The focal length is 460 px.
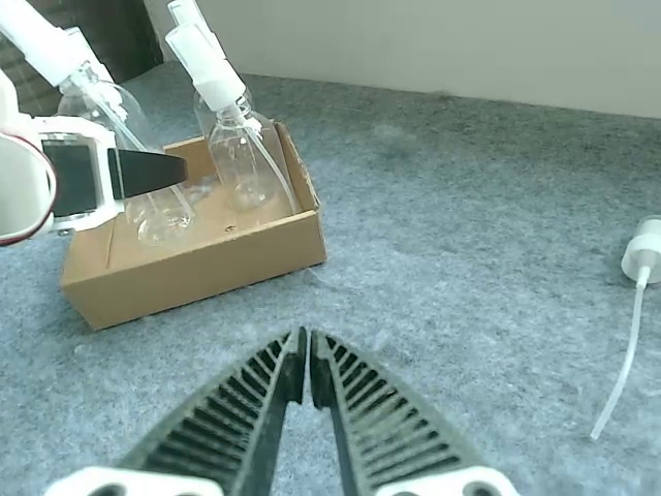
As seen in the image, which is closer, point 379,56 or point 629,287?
point 629,287

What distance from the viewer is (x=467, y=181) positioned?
35.6 cm

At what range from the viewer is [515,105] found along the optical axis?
437 mm

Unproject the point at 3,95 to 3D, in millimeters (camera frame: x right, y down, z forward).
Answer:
(-125, -56, 171)

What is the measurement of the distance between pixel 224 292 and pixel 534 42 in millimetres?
335

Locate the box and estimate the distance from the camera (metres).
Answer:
(208, 259), 0.278 metres

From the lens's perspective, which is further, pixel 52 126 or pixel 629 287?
pixel 629 287

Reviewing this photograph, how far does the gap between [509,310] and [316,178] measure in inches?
7.90

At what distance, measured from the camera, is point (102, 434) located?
23.3 cm

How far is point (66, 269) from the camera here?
0.28 metres

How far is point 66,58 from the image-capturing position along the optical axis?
23.0cm

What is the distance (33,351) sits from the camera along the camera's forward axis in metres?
0.28

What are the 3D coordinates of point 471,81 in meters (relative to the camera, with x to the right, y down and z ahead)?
(0.126, -0.164, 0.458)

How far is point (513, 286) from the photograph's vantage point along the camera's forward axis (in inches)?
10.54

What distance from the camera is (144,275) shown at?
0.892 ft

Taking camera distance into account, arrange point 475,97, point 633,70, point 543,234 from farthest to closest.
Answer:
1. point 475,97
2. point 633,70
3. point 543,234

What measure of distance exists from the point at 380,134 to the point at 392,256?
17.3 cm

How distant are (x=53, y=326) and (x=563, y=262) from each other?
32.0 centimetres
